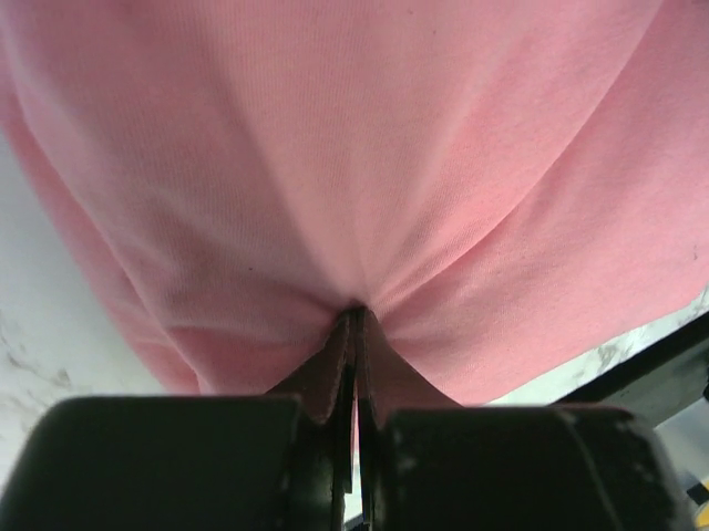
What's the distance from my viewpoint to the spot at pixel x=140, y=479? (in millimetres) Around 30 mm
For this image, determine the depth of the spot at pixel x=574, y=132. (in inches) Around 5.4 in
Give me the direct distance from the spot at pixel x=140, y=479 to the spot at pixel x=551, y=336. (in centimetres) Around 18.5 cm
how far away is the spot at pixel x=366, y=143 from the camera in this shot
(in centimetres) Around 11.5 cm
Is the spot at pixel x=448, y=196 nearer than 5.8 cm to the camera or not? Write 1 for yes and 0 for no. 0
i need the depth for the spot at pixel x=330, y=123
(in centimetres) Around 10.9 cm
